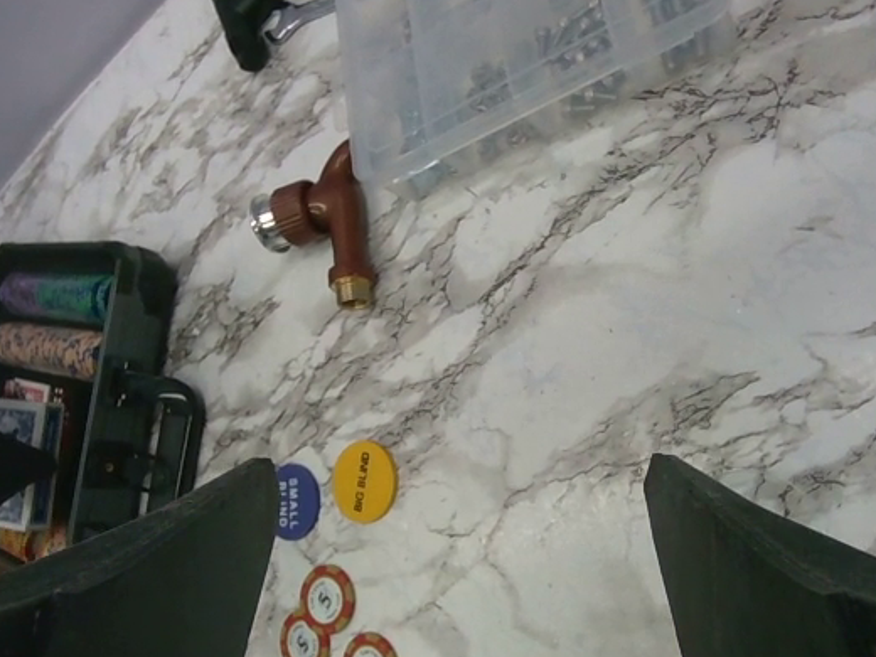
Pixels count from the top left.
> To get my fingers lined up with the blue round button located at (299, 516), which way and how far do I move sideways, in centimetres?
11.0 to the left
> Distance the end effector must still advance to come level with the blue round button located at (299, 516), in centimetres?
12.2
